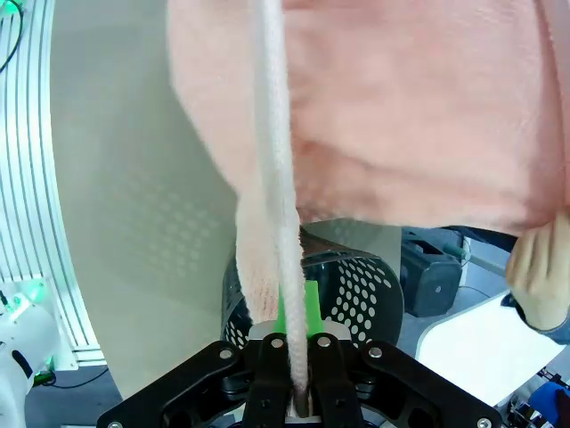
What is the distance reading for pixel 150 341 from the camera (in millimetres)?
506

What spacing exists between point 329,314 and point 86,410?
1956 mm

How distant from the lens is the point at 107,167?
429 millimetres

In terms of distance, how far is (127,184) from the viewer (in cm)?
44.4

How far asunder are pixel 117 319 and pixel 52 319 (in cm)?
24.5

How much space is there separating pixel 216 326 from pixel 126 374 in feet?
0.680

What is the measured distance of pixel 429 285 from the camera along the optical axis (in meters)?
1.302

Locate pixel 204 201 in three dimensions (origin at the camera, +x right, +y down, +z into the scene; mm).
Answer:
(-126, -28, 484)

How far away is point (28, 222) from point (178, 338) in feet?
1.333

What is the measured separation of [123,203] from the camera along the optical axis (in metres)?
0.448

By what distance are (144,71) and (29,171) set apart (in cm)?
34.5

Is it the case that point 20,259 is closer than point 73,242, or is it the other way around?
point 73,242

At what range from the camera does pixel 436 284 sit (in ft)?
4.315

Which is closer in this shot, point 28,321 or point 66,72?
point 66,72

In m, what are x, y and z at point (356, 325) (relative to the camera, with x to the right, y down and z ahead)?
(0.114, 0.169, 0.491)

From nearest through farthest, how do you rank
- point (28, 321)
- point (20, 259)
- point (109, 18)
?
point (109, 18) → point (28, 321) → point (20, 259)

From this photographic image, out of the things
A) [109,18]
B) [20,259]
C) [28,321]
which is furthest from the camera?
[20,259]

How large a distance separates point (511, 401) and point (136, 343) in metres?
4.554

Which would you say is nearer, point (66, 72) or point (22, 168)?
point (66, 72)

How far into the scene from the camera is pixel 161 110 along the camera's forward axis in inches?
17.13

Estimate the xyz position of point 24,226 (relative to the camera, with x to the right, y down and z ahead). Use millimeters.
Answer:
(-553, 15, 518)

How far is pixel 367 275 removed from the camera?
1.481 feet

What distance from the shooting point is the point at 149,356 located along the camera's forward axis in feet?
1.674
